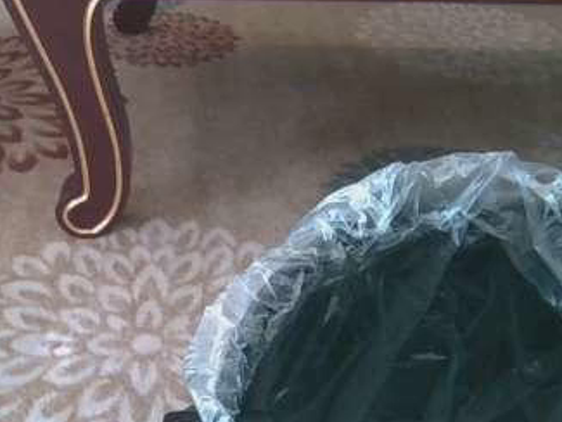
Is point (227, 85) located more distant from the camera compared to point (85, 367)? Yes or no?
Yes

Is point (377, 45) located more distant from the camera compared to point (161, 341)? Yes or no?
Yes

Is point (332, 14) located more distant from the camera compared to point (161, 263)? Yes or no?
Yes

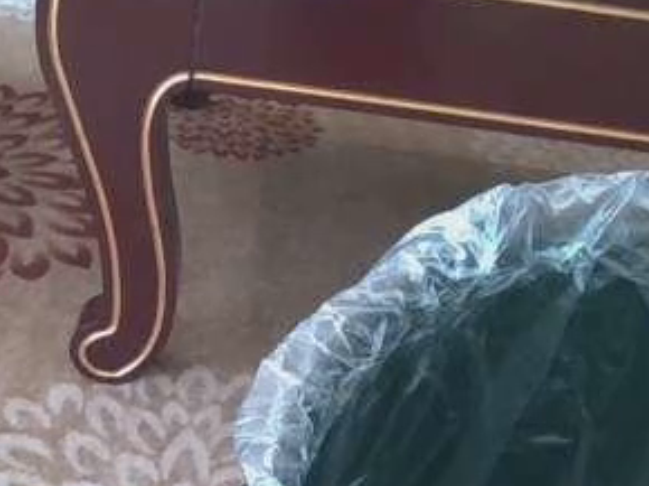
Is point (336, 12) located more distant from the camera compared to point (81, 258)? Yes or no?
No

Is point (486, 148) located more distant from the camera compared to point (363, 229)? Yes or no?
Yes

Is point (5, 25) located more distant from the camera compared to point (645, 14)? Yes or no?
Yes

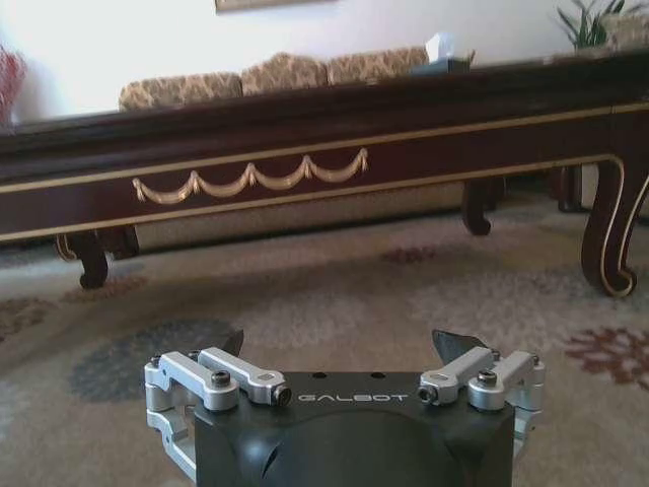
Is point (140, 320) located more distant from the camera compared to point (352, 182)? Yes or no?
Yes

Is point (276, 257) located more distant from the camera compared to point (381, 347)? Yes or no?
Yes

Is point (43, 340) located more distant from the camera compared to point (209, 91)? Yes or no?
No

